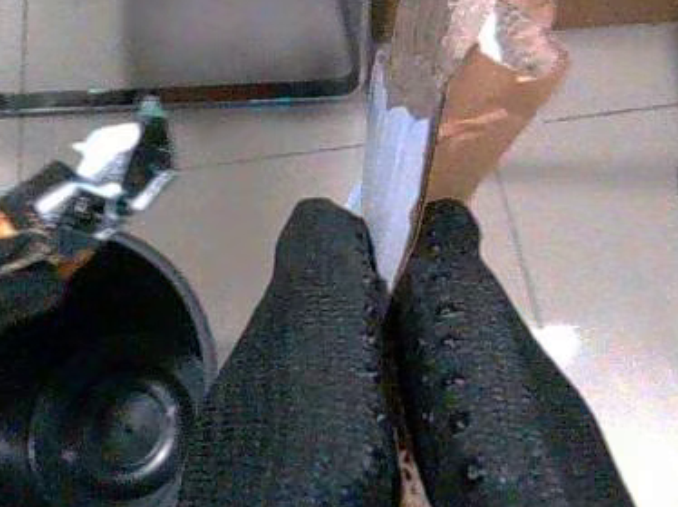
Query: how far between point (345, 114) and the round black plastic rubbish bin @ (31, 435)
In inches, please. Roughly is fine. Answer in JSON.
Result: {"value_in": 20}
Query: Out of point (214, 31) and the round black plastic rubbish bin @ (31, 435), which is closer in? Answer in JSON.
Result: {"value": "round black plastic rubbish bin @ (31, 435)"}
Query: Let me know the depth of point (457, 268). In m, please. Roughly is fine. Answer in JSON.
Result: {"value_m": 0.07}
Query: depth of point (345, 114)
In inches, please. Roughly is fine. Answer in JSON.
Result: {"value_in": 36}
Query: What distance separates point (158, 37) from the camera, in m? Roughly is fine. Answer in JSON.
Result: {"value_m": 0.94}
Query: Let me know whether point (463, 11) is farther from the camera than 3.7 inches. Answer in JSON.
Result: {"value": false}
